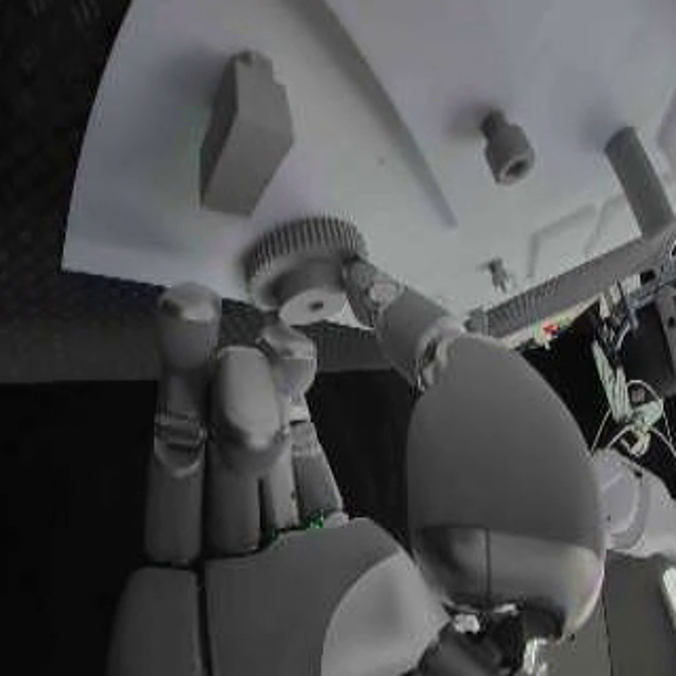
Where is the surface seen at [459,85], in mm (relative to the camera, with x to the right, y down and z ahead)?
(30, -51, 57)

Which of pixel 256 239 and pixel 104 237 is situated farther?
pixel 256 239

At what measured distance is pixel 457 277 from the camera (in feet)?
0.706

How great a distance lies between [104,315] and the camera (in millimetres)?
127

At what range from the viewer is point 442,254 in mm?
172

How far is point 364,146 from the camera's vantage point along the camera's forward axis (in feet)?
0.288

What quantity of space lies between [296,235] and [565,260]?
0.270 m

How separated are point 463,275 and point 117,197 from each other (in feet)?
0.729

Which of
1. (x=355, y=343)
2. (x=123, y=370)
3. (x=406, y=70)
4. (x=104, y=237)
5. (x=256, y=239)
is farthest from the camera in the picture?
(x=355, y=343)

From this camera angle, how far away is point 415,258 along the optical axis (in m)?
0.170

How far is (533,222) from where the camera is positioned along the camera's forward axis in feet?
0.507

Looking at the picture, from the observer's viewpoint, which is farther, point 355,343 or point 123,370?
point 355,343

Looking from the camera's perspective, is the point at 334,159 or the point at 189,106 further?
the point at 334,159

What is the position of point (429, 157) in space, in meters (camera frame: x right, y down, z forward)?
(0.027, -0.044, 0.078)

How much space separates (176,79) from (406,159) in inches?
3.07

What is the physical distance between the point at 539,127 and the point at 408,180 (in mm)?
52

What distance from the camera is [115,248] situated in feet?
0.290

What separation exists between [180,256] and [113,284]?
41mm

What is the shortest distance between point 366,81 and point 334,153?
2.4 centimetres

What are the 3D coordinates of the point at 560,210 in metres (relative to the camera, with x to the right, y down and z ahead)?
(0.143, -0.069, 0.144)

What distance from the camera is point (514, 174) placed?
0.068m

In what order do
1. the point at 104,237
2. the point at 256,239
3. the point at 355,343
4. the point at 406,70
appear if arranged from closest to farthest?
the point at 406,70 < the point at 104,237 < the point at 256,239 < the point at 355,343

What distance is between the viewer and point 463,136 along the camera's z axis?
0.072 metres
